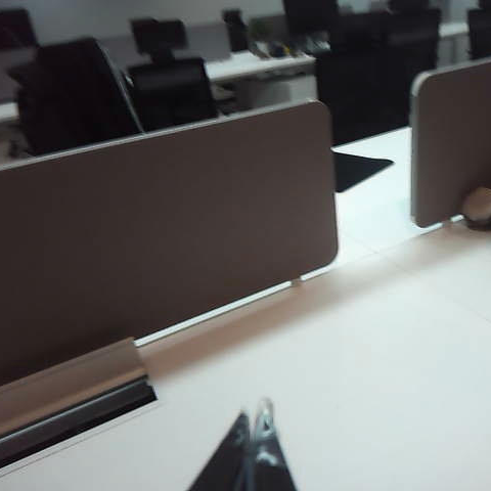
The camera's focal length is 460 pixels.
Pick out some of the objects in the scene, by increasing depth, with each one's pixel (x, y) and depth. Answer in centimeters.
black office chair: [71, 94], 241.1 cm
black office chair: [349, 82], 247.7 cm
black computer monitor: [158, 39], 274.1 cm
black office chair: [411, 37], 280.6 cm
black office chair: [176, 92], 285.2 cm
gray desk divider: [210, 42], 436.7 cm
green potted plant: [260, 33], 439.9 cm

